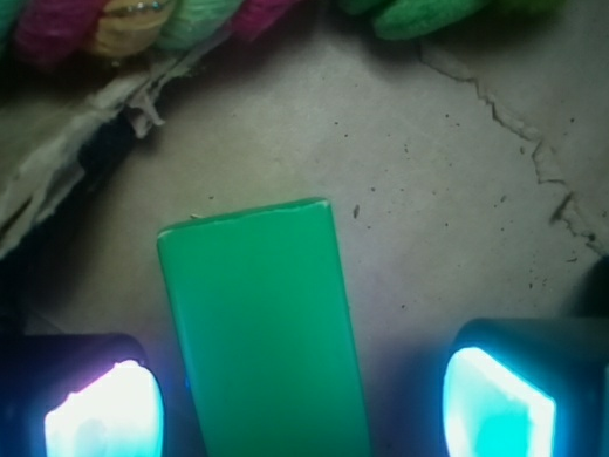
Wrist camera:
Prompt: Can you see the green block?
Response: Yep

